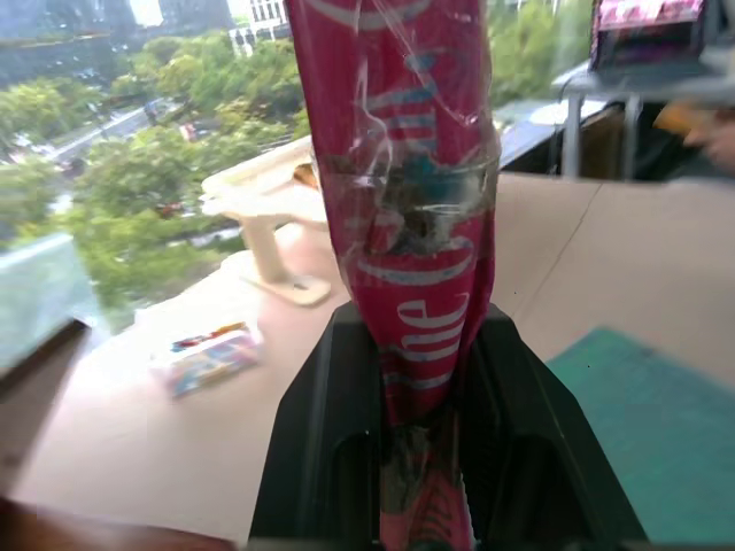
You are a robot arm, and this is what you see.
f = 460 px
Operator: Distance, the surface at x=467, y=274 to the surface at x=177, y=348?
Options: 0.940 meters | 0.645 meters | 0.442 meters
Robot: 0.442 meters
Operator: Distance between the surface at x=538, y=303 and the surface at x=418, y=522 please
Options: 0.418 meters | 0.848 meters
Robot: 0.418 meters
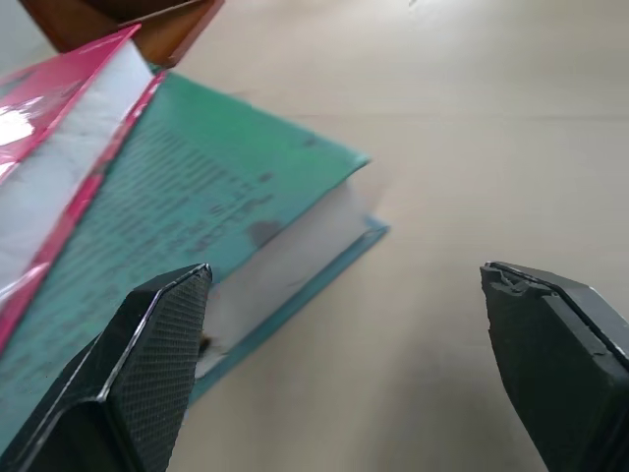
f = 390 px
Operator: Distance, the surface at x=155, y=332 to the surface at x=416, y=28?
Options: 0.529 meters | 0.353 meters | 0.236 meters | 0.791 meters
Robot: 0.236 meters
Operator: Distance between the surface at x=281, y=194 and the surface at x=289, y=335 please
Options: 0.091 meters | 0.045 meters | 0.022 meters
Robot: 0.045 meters
